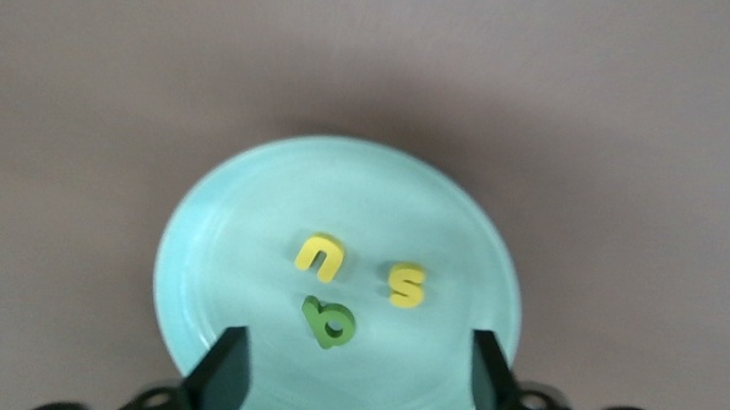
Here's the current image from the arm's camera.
<question>How far forward must the end effector still travel before its fingertips draw even with the blue plate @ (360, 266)?</question>
<answer>Still 104 mm.</answer>
<question>How far must I translate sideways so my jaws align with the blue plate?</question>
<answer>Something like 7 mm left.</answer>
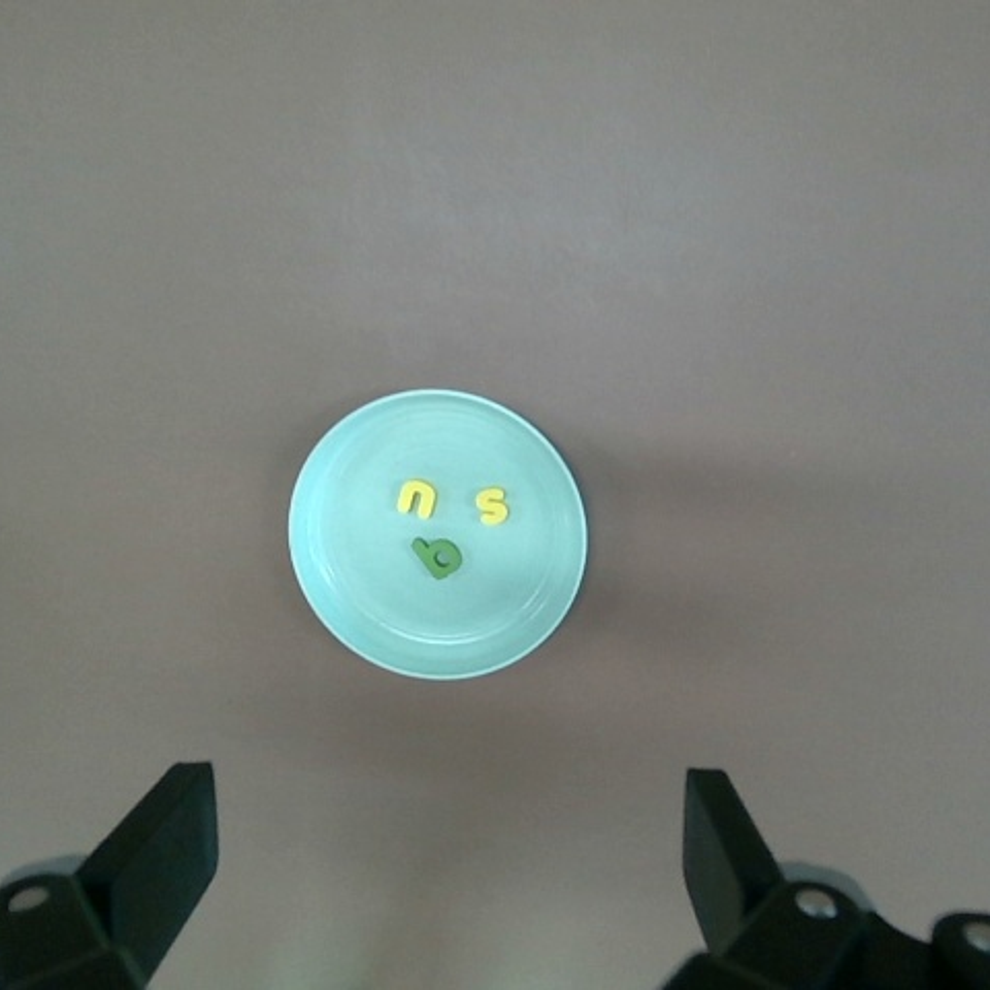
<question>How far forward must the end effector still travel before its fingertips draw even with the blue plate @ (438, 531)?</question>
<answer>Still 385 mm.</answer>
<question>How far must I translate sideways so my jaws align with the blue plate?</question>
<answer>Something like 35 mm left.</answer>
